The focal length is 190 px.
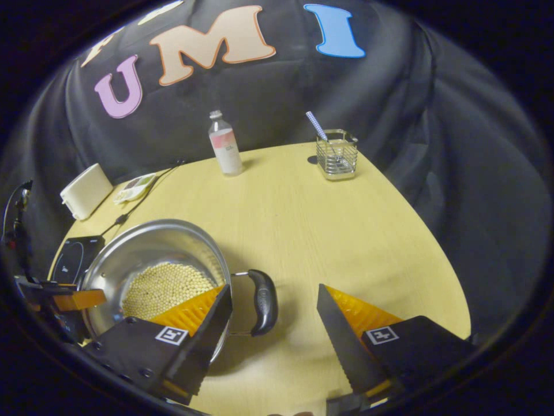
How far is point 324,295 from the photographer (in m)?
0.13

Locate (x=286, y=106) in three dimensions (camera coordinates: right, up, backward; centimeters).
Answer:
(3.0, 36.1, -50.9)

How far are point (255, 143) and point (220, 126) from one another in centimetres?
22.0

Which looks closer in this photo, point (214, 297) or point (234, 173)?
point (214, 297)

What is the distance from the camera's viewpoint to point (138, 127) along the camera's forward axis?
50.4 cm

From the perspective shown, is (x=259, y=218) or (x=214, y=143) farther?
(x=214, y=143)

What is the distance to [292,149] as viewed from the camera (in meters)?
0.58

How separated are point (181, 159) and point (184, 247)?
53.5 centimetres

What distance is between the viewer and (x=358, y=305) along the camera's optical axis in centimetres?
10.2

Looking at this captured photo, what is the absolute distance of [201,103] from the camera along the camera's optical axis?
48.2 cm

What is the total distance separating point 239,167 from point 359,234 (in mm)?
357

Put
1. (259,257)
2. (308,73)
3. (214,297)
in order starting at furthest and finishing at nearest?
1. (308,73)
2. (259,257)
3. (214,297)

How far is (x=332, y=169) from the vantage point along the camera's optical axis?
0.38 m

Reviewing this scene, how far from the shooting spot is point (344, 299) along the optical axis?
0.372ft

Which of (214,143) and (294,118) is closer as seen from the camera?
(214,143)

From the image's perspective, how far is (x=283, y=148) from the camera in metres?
0.60

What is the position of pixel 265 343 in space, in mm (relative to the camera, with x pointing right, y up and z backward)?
(-13, -177, -162)

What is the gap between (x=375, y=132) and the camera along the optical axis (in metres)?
0.54

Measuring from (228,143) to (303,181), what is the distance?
212 millimetres

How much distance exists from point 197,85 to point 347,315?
0.68 meters

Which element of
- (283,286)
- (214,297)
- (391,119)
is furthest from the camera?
(391,119)

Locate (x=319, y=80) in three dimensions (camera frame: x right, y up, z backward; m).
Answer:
(0.129, 0.436, -0.427)

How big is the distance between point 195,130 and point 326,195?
0.51 m
